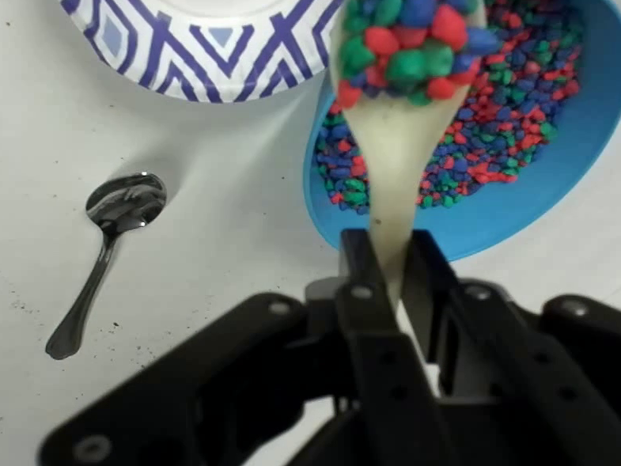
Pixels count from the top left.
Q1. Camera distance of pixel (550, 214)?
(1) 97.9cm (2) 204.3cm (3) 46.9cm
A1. (3)

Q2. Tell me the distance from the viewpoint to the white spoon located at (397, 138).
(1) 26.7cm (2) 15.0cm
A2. (2)

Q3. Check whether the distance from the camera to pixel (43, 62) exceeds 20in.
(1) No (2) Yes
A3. (1)

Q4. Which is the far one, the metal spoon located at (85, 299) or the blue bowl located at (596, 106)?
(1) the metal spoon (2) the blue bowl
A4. (1)

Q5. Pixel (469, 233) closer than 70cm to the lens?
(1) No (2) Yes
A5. (2)

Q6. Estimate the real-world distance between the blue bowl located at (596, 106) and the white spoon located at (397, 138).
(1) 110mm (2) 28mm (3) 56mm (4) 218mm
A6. (4)

